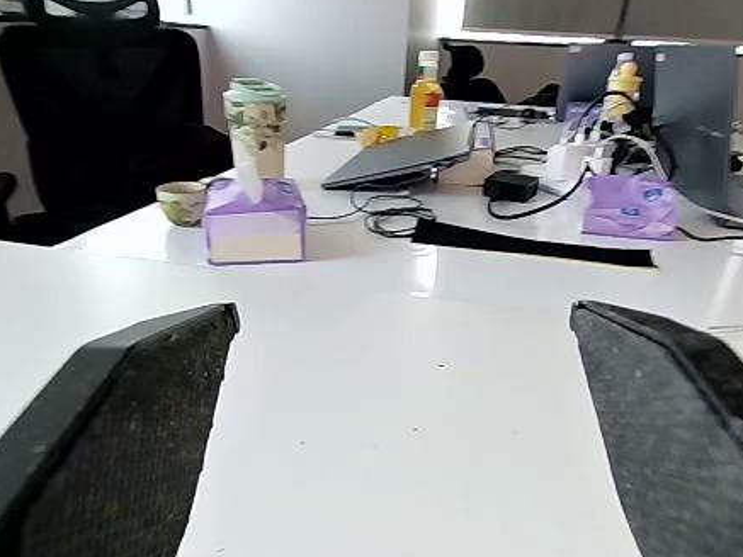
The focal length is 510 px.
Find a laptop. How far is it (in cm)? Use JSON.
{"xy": [398, 163], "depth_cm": 78.4}
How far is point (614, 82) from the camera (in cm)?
125.0
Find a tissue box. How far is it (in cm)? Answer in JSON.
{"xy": [266, 231], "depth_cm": 52.5}
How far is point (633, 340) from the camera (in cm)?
7.7
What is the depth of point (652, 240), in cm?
65.9
